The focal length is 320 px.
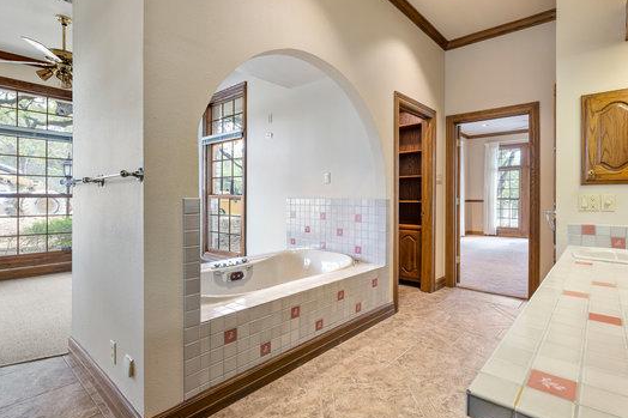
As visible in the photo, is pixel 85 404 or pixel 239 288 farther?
pixel 239 288

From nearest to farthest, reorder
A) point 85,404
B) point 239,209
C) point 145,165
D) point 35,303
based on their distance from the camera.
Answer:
point 145,165, point 85,404, point 35,303, point 239,209

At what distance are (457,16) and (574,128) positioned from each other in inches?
74.0

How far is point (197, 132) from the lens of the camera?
1.68 m

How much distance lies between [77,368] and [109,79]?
71.7 inches

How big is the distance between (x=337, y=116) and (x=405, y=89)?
78 centimetres

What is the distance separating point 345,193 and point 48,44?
423 centimetres

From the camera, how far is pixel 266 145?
14.3ft

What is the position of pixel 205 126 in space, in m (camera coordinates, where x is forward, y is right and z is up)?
(5.50, -1.78, 1.39)

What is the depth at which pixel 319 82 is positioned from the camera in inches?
145

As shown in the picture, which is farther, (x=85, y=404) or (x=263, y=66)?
(x=263, y=66)

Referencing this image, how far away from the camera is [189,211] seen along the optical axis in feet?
5.45

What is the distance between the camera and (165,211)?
1.59m

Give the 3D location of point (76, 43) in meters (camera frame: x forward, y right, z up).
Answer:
(2.28, -1.59, 1.12)

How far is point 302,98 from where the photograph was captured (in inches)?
153

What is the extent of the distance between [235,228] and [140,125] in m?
3.66

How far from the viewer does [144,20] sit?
1499mm

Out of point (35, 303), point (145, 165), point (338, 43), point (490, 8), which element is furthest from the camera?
point (35, 303)

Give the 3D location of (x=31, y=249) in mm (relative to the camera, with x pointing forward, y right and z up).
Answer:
(4865, -3920, -561)

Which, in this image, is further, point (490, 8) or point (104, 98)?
point (490, 8)

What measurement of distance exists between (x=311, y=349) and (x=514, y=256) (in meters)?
5.14

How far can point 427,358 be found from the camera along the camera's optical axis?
2223 mm

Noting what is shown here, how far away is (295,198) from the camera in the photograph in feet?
12.9
